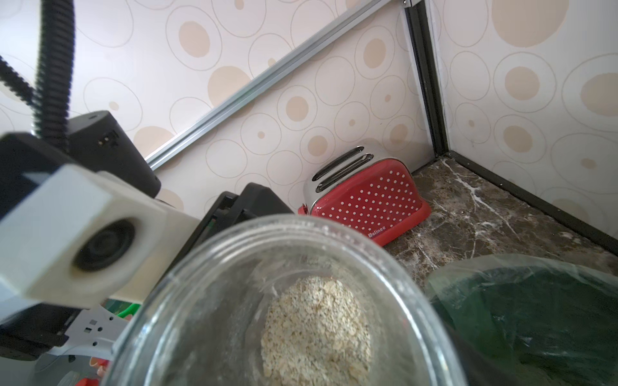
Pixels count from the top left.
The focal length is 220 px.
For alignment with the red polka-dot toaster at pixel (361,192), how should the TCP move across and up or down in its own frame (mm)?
To center the red polka-dot toaster at pixel (361,192) on the tool axis, the gripper moves 112 millimetres right and 120 millimetres down.

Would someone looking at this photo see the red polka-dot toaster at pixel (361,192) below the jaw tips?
No.

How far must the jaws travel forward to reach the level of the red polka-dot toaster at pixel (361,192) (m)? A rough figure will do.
Along the tool axis, the red polka-dot toaster at pixel (361,192) sits beyond the tool tip by 0.35 metres.

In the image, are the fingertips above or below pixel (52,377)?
The fingertips appear above pixel (52,377) in the image.

